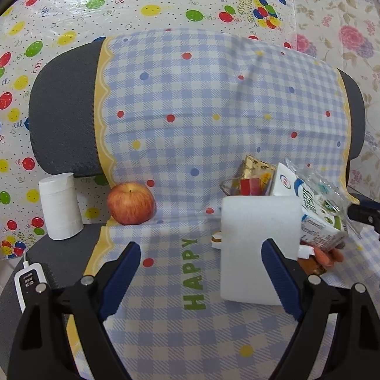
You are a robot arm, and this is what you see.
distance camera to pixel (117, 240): 10 in
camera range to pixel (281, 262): 3 in
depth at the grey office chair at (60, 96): 9 in
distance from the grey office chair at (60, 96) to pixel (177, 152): 10 in
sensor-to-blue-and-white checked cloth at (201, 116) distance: 10 in
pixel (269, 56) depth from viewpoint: 10 in
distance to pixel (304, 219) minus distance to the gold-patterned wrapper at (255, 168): -4 in
